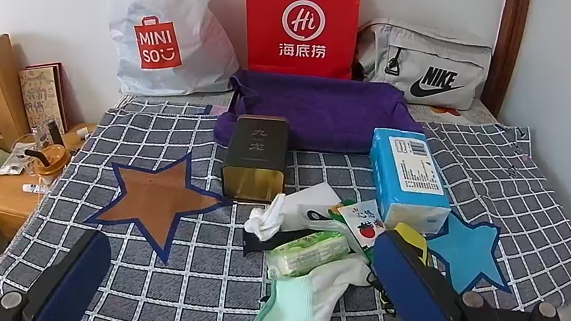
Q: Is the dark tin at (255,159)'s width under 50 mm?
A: no
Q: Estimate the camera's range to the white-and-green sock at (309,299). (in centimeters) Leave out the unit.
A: 26.5
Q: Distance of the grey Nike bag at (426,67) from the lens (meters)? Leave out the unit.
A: 0.586
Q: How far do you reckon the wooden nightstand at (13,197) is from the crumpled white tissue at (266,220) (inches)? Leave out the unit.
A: 26.9
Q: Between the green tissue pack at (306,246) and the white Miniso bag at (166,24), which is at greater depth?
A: white Miniso bag
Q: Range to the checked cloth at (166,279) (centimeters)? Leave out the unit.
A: 32.1
